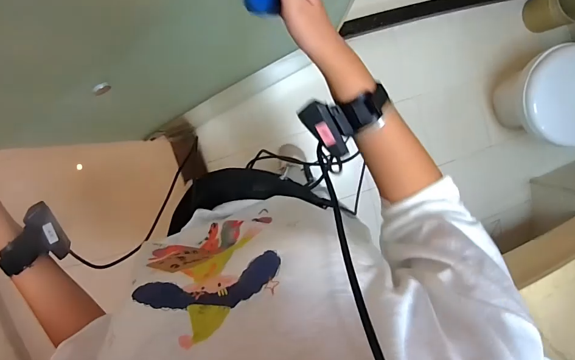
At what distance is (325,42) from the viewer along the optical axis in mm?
358

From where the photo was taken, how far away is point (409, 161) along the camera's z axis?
39.3cm

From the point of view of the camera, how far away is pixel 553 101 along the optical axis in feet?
3.248

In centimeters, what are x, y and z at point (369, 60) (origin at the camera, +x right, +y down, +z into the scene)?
(28.6, -39.9, 119.9)

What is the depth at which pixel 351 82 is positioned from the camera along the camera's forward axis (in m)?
0.375

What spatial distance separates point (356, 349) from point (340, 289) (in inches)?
2.32

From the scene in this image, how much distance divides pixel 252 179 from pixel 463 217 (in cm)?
30.4

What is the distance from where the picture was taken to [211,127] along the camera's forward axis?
53.13 inches

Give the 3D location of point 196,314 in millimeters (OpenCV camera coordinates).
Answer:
(-64, 98, 253)

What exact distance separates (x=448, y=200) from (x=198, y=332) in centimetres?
28.7

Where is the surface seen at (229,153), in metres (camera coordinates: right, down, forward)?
(-0.204, -0.094, 1.302)

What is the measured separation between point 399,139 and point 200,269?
0.242 meters

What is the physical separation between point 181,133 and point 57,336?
1.060m

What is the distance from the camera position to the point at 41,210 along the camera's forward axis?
350 millimetres

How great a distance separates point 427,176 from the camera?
15.67 inches

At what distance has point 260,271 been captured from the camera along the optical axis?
0.283 meters

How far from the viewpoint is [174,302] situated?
0.855ft
